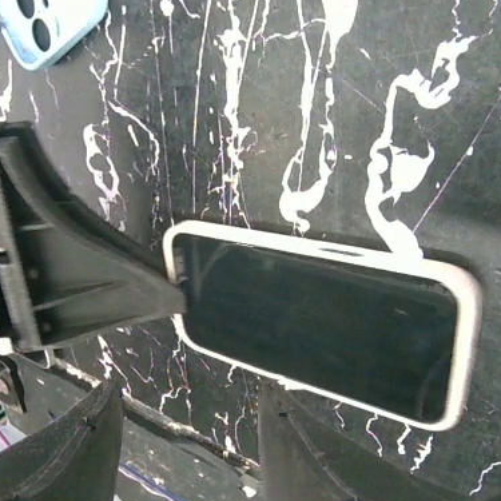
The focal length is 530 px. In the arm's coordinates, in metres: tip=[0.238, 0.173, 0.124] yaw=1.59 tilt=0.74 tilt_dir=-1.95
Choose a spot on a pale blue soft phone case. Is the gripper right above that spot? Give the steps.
Pale blue soft phone case: pixel (40, 24)
Where the gripper would land: (361, 254)
Gap right in the picture ≈ -0.195 m
Gap up in the picture ≈ 0.075 m
Picture right, in the arm's axes = (cos(yaw), sin(yaw)) = (cos(1.59), sin(1.59)) = (-0.019, 1.000)
Picture up, in the arm's axes = (-sin(yaw), cos(yaw)) = (-1.000, -0.019)
Move = gap right × picture right + gap up × picture up = -0.195 × (-0.019, 1.000) + 0.075 × (-1.000, -0.019) = (-0.071, -0.196) m
New position = tip + move = (0.238, 0.173) + (-0.071, -0.196) = (0.167, -0.023) m
Length of the move = √((-0.071)² + (-0.196)²) = 0.208 m
Lined up (within 0.02 m)? 0.208 ≥ 0.02, so no
